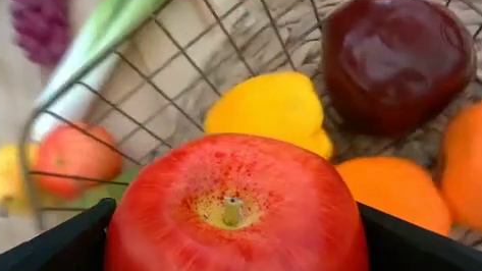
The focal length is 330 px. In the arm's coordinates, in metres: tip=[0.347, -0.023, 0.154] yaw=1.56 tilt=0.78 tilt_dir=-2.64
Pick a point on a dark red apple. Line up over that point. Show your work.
Dark red apple: pixel (397, 60)
Going straight down, the gripper lands at: (232, 211)
Offset right in the picture ≈ 0.066 m
Offset up in the picture ≈ 0.087 m
Picture right, in the arm's axes = (cos(yaw), sin(yaw)) = (cos(1.56), sin(1.56)) = (0.011, 1.000)
Picture up, in the arm's axes = (-sin(yaw), cos(yaw)) = (-1.000, 0.011)
Move = offset right × picture right + offset up × picture up = 0.066 × (0.011, 1.000) + 0.087 × (-1.000, 0.011) = (-0.086, 0.067) m
Target = tip + move = (0.347, -0.023) + (-0.086, 0.067) = (0.261, 0.044) m
Length of the move = √((-0.086)² + 0.067²) = 0.109 m
Already lined up (within 0.02 m)? 0.109 ≥ 0.02, so no
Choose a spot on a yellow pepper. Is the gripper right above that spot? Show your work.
Yellow pepper: pixel (270, 111)
Going straight down, the gripper lands at: (232, 211)
Offset right in the picture ≈ -0.003 m
Offset up in the picture ≈ 0.068 m
Picture right, in the arm's axes = (cos(yaw), sin(yaw)) = (cos(1.56), sin(1.56)) = (0.011, 1.000)
Picture up, in the arm's axes = (-sin(yaw), cos(yaw)) = (-1.000, 0.011)
Move = offset right × picture right + offset up × picture up = -0.003 × (0.011, 1.000) + 0.068 × (-1.000, 0.011) = (-0.068, -0.002) m
Target = tip + move = (0.347, -0.023) + (-0.068, -0.002) = (0.279, -0.025) m
Length of the move = √((-0.068)² + (-0.002)²) = 0.068 m
Lined up (within 0.02 m)? 0.068 ≥ 0.02, so no
